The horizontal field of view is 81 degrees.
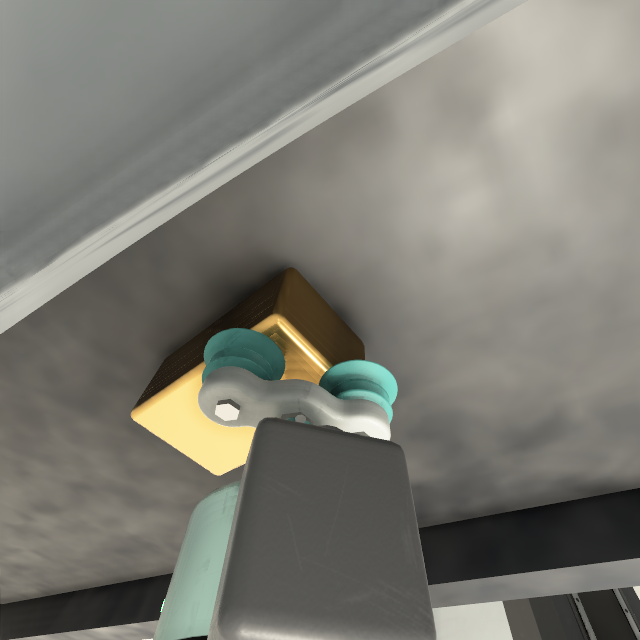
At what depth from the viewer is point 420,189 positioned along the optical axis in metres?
0.151

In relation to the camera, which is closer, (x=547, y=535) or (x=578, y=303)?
(x=578, y=303)

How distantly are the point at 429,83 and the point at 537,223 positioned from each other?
72 mm

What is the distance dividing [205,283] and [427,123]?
0.394 feet

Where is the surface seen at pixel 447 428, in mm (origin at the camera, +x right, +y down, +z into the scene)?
(79, 67, 230)

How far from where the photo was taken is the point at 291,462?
67mm

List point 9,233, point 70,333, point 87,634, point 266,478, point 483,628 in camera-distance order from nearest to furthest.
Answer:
point 266,478 < point 9,233 < point 70,333 < point 87,634 < point 483,628

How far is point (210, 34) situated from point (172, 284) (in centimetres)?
10.6

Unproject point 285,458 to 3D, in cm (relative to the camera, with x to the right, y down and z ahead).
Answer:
(-0.6, 2.5, 6.7)

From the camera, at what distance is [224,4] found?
115 mm

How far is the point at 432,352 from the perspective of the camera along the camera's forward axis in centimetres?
19.7

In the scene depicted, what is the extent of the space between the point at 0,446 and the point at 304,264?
28.1 cm

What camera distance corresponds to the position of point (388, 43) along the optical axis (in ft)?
0.350

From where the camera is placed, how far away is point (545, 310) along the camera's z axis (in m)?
0.178

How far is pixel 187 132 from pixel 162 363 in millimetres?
122

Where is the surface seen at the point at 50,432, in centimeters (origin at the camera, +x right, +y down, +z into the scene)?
(-19.1, 8.0, 26.3)

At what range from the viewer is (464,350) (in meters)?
0.195

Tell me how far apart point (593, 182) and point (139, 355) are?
9.21 inches

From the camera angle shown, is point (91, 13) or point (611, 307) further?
point (611, 307)

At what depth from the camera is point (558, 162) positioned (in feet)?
0.464

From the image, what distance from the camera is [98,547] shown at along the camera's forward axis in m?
0.362

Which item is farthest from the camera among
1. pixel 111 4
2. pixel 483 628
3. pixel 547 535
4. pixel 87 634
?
pixel 483 628

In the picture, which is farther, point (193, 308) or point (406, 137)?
point (193, 308)
